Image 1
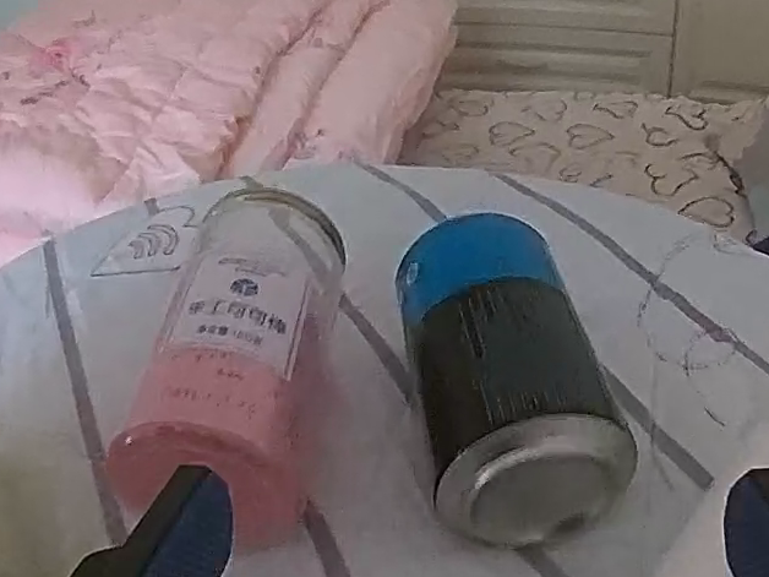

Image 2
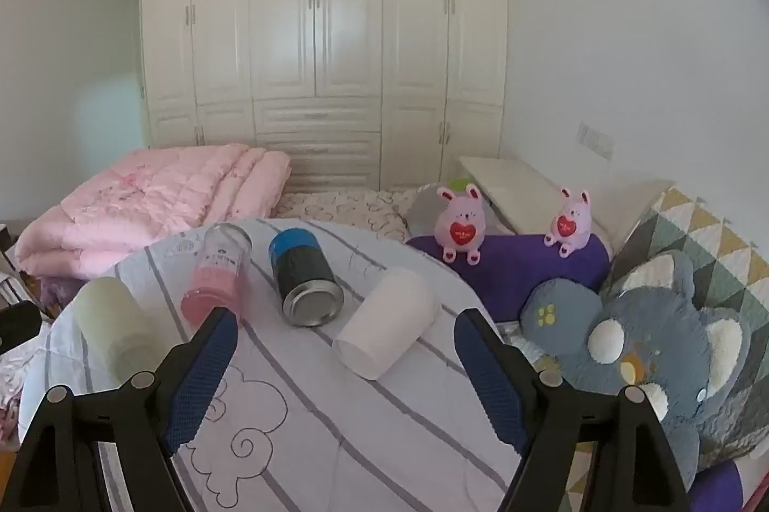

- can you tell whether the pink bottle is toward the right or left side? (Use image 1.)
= left
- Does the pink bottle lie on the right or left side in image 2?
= left
